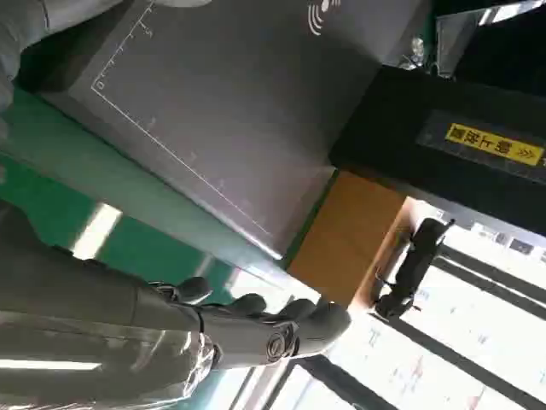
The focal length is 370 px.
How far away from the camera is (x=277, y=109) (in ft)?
1.20

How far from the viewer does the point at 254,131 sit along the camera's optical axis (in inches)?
13.80

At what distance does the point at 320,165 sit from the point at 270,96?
6.41 inches

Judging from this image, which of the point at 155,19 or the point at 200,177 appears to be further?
the point at 200,177

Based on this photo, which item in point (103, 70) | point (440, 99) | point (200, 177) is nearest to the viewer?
point (103, 70)

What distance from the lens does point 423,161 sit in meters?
0.45

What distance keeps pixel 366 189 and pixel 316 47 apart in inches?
11.01

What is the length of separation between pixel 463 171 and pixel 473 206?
4.3cm

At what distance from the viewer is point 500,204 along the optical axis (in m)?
0.40

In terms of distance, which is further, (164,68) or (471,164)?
(471,164)

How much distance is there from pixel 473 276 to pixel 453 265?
149 mm

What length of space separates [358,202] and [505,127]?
228 millimetres

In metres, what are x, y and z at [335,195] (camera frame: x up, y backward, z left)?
(0.016, -0.618, -0.103)

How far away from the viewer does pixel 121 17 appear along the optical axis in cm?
21.6

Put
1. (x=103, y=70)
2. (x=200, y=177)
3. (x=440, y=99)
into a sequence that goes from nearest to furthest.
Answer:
(x=103, y=70) < (x=200, y=177) < (x=440, y=99)

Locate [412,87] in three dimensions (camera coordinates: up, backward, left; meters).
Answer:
(0.152, -0.486, -0.179)

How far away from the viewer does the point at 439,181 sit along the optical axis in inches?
17.04

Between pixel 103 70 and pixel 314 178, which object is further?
pixel 314 178

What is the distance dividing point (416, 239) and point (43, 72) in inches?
22.03

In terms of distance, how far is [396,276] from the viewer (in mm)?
615

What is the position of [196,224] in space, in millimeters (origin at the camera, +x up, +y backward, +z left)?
(-21, -397, 83)

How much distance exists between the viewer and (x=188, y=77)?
265mm

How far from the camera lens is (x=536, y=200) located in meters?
0.39
